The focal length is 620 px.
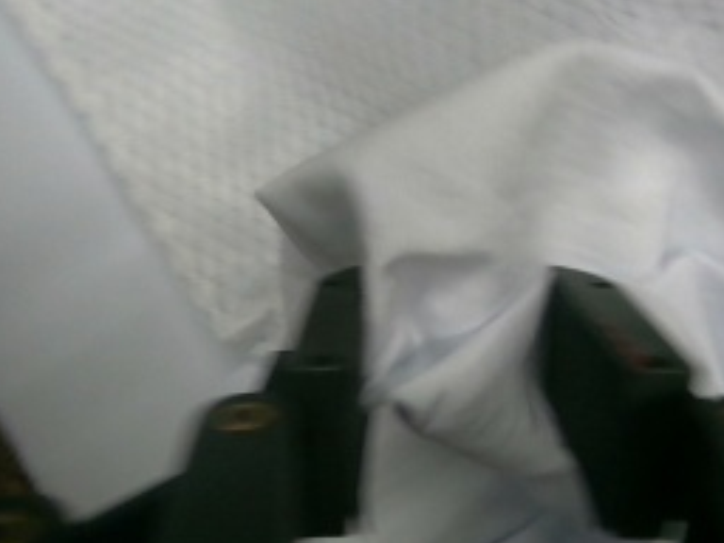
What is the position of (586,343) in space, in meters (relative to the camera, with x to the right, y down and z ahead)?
(0.031, 0.010, 0.082)

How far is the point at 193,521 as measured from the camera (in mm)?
54

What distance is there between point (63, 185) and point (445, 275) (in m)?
0.16

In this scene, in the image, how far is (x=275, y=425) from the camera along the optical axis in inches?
2.68

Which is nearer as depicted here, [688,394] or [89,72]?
[688,394]

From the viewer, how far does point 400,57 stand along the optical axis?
0.21 meters

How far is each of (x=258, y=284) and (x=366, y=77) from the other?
0.08 meters

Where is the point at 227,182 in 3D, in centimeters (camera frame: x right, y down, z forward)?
(-4.4, -2.9, 20.7)

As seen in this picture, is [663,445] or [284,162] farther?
[284,162]

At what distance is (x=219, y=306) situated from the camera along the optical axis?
0.20 m

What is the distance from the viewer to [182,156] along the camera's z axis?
21.0 centimetres

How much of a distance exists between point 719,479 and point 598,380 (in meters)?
0.02

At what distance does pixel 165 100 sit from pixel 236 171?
35 mm

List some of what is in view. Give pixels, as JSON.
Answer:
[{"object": "white garment", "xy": [592, 162]}, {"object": "mesh fabric", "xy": [510, 21]}]

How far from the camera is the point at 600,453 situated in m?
0.08

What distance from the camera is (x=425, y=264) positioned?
0.10 metres

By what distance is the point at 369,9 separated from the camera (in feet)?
0.71
